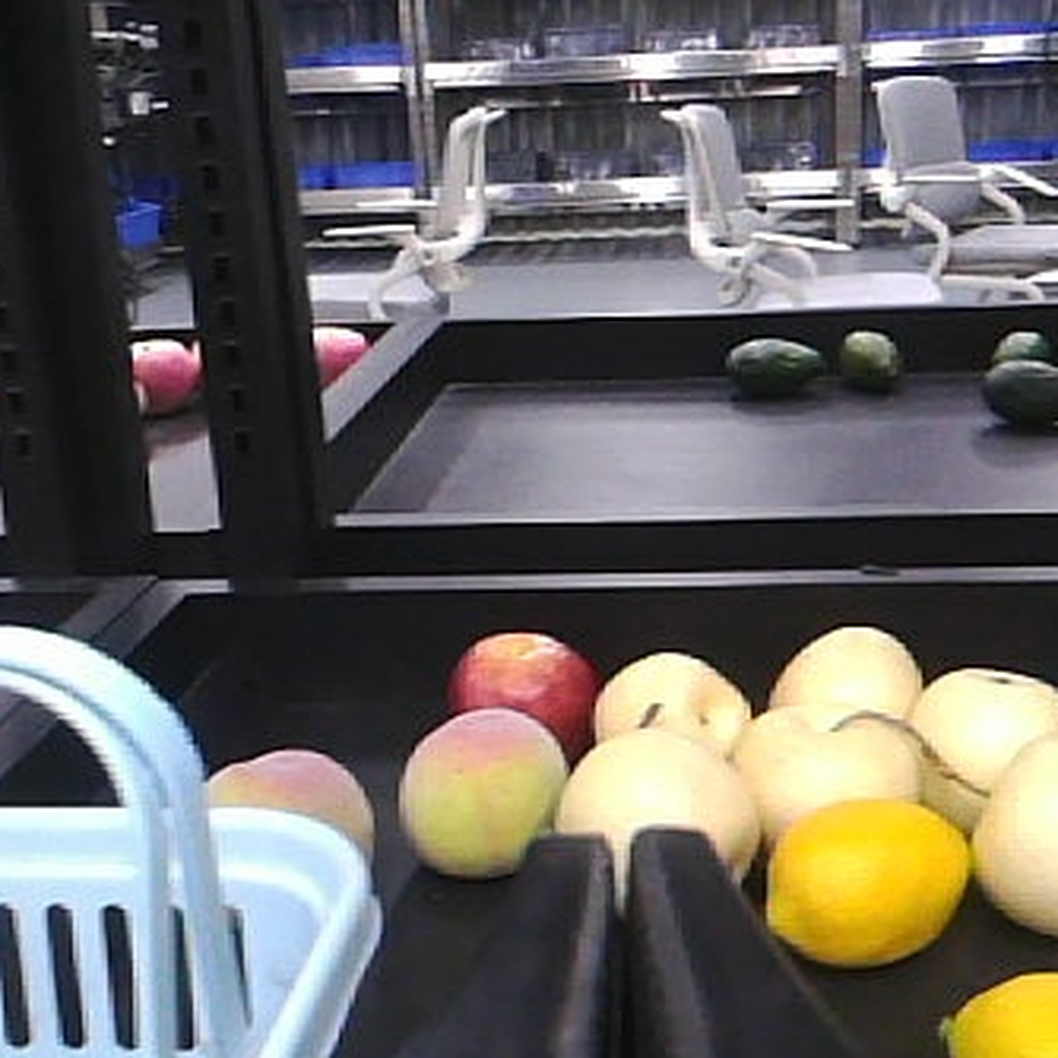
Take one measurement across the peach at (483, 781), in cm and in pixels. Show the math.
True size ≈ 7.6 cm
Endpoints: (483, 707), (483, 875)
Size in pixels = 875 - 707 = 168 px
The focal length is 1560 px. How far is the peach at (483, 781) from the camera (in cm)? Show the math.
Distance = focal length · true size / size in pixels = 1560 · 7.6 / 168 = 70.6 cm
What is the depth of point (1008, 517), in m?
0.94
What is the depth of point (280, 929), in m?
0.44
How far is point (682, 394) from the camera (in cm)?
156.3
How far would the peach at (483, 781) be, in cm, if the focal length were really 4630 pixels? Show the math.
Distance = focal length · true size / size in pixels = 4630 · 7.6 / 168 = 209.5 cm
